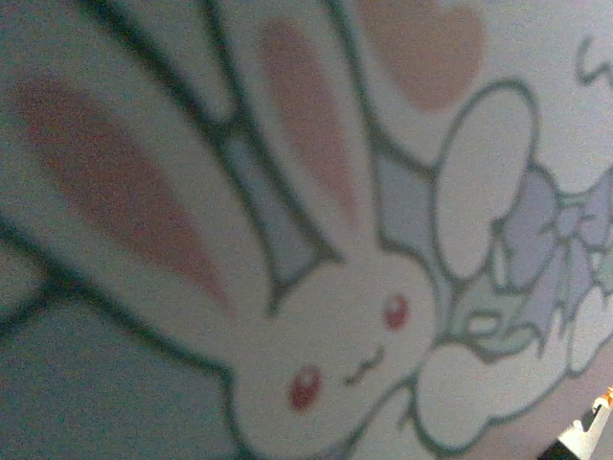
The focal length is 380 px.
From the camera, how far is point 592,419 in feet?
0.94
